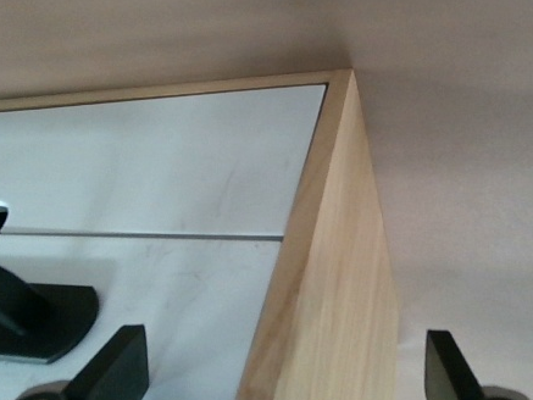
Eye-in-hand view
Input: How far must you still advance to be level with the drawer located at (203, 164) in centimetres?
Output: 5.1
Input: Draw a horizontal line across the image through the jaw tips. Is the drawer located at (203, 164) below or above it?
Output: above
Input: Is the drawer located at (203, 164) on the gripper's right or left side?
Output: left
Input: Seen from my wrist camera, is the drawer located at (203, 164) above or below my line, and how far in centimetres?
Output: up 5.5
